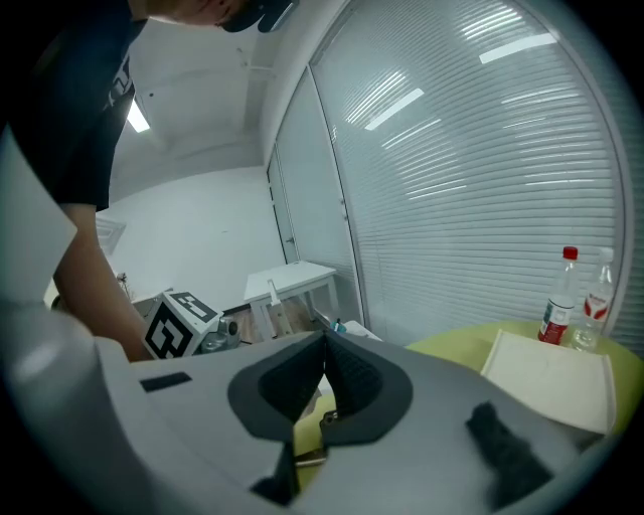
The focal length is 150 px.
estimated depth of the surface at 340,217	95.4 cm.
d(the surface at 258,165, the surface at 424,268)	316.1 cm.
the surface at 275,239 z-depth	276.4 cm.
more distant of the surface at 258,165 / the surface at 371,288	The surface at 258,165.
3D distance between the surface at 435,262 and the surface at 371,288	44.4 cm.
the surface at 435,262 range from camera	51.2 cm.
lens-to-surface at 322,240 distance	125.8 cm.
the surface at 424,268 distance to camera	56.2 cm.
